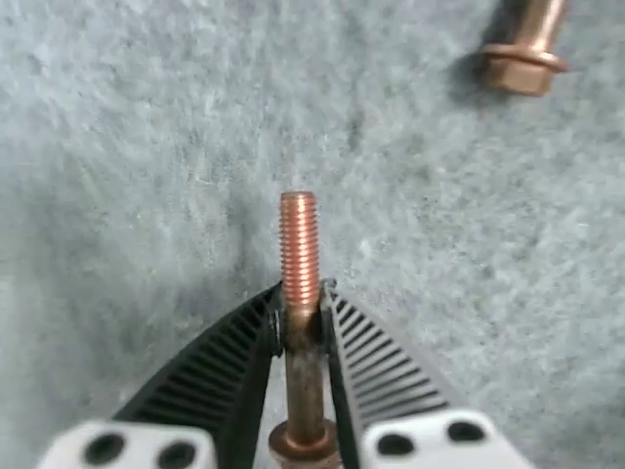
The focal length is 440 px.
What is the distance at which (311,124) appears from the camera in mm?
134

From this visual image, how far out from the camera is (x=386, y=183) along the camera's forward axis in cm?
13.8

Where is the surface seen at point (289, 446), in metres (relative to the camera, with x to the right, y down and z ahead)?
(-0.006, 0.059, 0.123)

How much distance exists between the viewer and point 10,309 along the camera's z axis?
17.8cm

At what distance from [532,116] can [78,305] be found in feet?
0.563

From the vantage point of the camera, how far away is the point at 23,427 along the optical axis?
0.205 metres

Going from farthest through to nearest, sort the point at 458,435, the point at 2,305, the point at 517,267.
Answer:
the point at 2,305
the point at 517,267
the point at 458,435

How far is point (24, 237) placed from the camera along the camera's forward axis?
0.164 meters

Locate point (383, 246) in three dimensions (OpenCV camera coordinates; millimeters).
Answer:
(24, 4, 146)

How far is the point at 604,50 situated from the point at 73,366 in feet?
0.713

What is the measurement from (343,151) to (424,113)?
0.026 m

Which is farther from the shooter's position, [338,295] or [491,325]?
[491,325]

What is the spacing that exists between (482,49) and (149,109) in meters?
0.100

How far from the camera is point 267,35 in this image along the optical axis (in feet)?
0.415

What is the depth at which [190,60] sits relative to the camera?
13.2 cm

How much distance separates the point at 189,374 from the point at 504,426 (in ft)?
0.434

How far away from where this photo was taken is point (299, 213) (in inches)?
4.48

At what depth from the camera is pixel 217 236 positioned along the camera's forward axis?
15.2cm

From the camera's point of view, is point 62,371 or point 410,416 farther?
point 62,371

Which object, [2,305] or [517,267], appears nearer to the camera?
[517,267]

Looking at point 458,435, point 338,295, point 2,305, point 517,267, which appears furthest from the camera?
point 2,305

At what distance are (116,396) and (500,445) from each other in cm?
16.8

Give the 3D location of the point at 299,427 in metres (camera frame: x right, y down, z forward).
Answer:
(-0.004, 0.054, 0.124)
